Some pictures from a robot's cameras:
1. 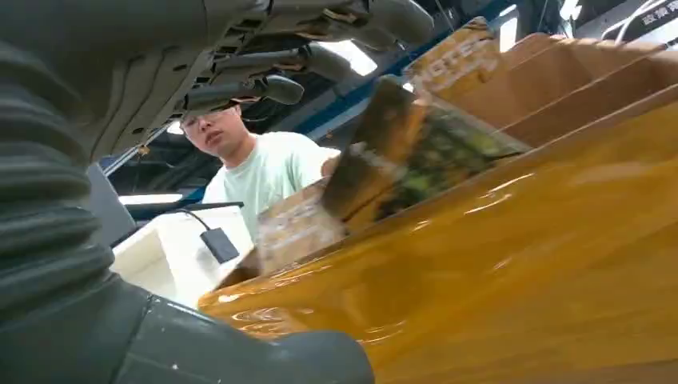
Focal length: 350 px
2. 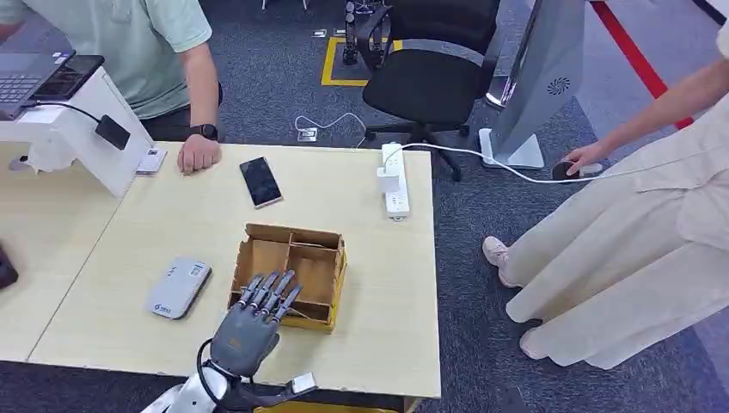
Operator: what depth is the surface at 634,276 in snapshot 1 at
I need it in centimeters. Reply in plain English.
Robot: Somewhere near 8.4 cm.
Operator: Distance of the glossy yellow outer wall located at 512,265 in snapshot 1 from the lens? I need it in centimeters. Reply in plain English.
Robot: The camera is 9.6 cm from the glossy yellow outer wall located at 512,265 in snapshot 1.
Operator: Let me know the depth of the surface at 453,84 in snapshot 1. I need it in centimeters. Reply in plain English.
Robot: Roughly 21.4 cm.
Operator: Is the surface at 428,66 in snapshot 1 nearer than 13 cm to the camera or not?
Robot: No
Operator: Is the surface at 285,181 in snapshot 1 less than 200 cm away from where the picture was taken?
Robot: Yes
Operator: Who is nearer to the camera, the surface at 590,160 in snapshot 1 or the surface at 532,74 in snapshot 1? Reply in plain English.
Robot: The nearer one is the surface at 590,160 in snapshot 1.
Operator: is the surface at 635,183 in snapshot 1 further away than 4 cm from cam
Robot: Yes
